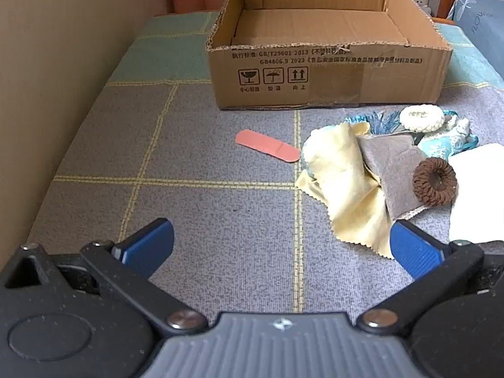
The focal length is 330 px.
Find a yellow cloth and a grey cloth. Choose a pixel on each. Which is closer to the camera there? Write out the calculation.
Yellow cloth: at (351, 194), depth ≈ 24.4 cm
Grey cloth: at (391, 156), depth ≈ 27.0 cm
Compare the depths: 24.4 < 27.0
Closer to the camera: yellow cloth
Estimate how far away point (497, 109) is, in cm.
34.8
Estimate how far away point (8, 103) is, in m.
0.23
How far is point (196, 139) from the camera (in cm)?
32.7
